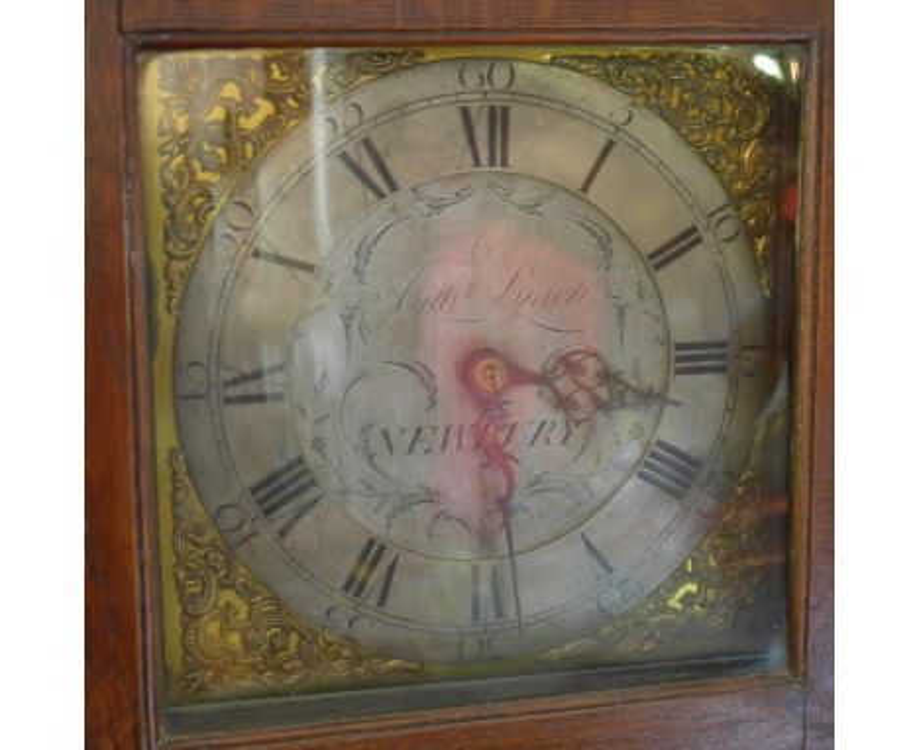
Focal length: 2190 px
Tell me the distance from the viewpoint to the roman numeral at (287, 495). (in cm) about 93.2 cm
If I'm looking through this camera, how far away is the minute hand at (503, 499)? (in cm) about 95.6 cm
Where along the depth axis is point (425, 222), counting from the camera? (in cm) about 93.2 cm
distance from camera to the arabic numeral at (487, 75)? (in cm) about 93.1 cm
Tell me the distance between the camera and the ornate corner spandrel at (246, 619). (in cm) about 93.3 cm
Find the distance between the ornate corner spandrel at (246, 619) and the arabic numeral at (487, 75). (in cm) about 25.3 cm
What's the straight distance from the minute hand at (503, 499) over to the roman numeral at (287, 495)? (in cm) about 9.6 cm
